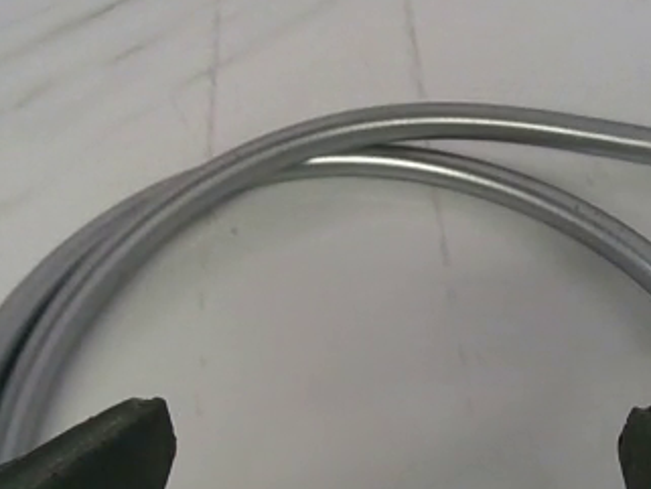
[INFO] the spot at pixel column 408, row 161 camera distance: 31.3 centimeters
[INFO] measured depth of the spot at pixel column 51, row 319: 28.0 centimeters
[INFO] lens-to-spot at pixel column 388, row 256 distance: 30.1 centimeters
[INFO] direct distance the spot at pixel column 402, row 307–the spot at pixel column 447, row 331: 1.9 centimeters
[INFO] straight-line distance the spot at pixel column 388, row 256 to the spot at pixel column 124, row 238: 9.5 centimeters
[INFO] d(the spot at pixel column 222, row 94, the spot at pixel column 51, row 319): 13.2 centimeters
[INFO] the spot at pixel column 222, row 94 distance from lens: 36.3 centimeters
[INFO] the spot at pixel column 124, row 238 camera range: 29.5 centimeters
